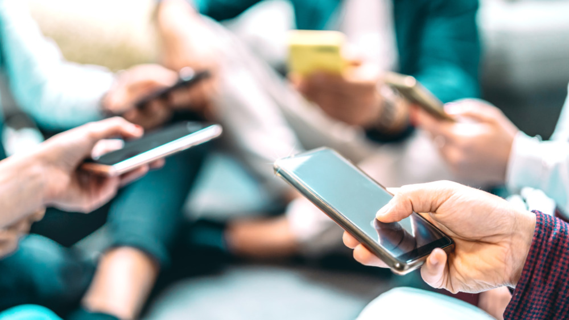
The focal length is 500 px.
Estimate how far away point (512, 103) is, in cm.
93.7
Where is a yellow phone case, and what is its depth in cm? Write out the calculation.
Position in the image: (316, 52)
Edge pixels: (289, 51), (341, 52)
Span in pixels = sqrt((341 - 289)^2 + (52 - 51)^2) = 52 px
Physical span: about 7.4 cm
Depth = focal length * physical span / span in pixels = 500 * 7.4 / 52 = 71.2 cm
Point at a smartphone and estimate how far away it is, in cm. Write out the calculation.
Position in the image: (361, 207)
Edge pixels: (285, 158), (449, 251)
Span in pixels = sqrt((449 - 285)^2 + (251 - 158)^2) = 189 px
Physical span: about 14.4 cm
Depth = focal length * physical span / span in pixels = 500 * 14.4 / 189 = 38.1 cm
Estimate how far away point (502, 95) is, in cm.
94.8
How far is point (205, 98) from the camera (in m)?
0.738
